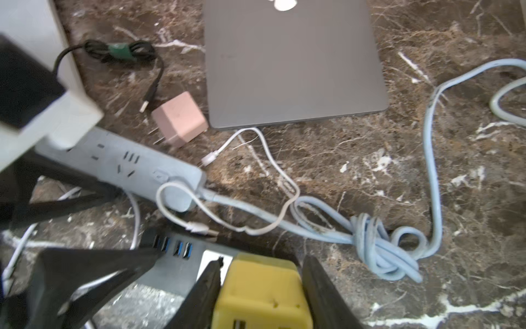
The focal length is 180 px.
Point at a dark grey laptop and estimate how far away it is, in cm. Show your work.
Pixel: (294, 66)
Edge pixels: (206, 64), (377, 53)
Span in pixels = √((377 − 206)² + (64 − 53)²) = 171 px
Actual span ≈ 21.1 cm
Depth = focal length × actual span / span in pixels = 180 × 21.1 / 171 = 22.2 cm
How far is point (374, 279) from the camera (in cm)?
19.8
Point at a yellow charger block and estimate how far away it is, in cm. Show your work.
Pixel: (262, 299)
Edge pixels: (220, 291), (303, 291)
Span in pixels = 303 − 220 = 83 px
Actual span ≈ 3.5 cm
Depth = focal length × actual span / span in pixels = 180 × 3.5 / 83 = 7.6 cm
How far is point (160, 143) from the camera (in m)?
0.220
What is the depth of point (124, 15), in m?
0.248
